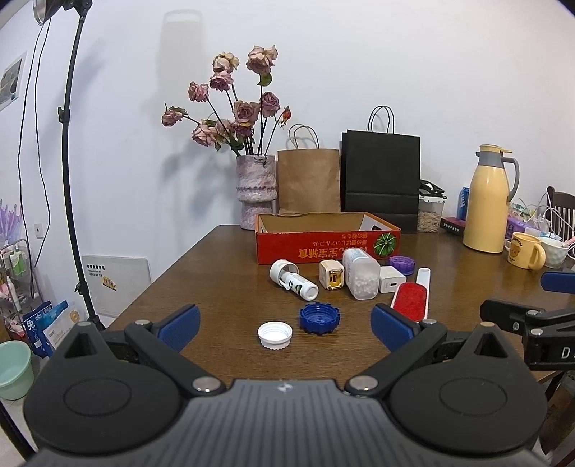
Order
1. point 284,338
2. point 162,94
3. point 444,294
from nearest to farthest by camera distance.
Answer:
point 284,338
point 444,294
point 162,94

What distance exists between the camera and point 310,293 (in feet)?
1.353

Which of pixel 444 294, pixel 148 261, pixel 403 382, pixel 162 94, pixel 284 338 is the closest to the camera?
pixel 403 382

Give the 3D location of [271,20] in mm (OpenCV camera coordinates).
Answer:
(-54, -819, 753)

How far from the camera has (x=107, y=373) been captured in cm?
5.3

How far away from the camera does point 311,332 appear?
0.336 metres

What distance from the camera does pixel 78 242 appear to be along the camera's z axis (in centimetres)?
103.6

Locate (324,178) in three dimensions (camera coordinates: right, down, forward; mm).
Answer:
(124, -198, 850)

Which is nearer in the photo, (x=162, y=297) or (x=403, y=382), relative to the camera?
(x=403, y=382)

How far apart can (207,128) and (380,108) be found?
0.599m

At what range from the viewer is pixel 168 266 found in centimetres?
104.1

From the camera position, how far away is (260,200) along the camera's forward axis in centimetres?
82.3

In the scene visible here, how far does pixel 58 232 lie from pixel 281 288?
1.315m

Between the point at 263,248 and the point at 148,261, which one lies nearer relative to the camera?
the point at 263,248

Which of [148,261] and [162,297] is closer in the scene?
[162,297]

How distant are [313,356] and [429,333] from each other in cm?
23.0

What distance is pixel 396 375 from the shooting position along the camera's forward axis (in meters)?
0.062

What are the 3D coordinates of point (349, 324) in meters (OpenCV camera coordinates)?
(0.088, 0.117, 0.352)

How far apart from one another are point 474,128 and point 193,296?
3.749 ft

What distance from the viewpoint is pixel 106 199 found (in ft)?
3.190

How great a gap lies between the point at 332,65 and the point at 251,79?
296 millimetres

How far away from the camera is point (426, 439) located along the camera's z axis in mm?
37

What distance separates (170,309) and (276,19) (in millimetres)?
1014
